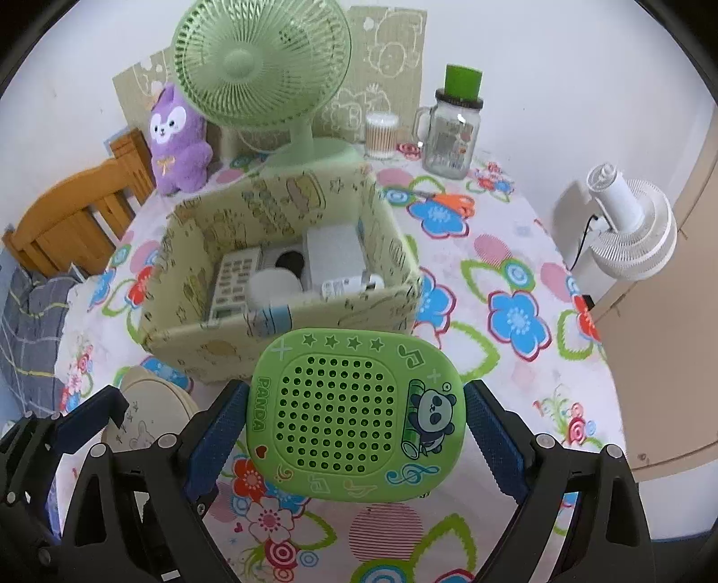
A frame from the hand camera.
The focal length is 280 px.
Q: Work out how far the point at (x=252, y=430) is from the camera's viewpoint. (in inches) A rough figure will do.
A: 4 in or so.
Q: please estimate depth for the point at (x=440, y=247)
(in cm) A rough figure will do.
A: Maybe 31 cm.
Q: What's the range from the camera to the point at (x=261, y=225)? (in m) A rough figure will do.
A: It's roughly 0.26 m from the lens.
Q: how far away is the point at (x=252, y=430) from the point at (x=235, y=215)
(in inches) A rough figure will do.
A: Around 9 in.
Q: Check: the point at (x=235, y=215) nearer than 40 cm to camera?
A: yes
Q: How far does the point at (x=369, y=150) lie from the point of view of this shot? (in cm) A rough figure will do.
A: The depth is 42 cm.
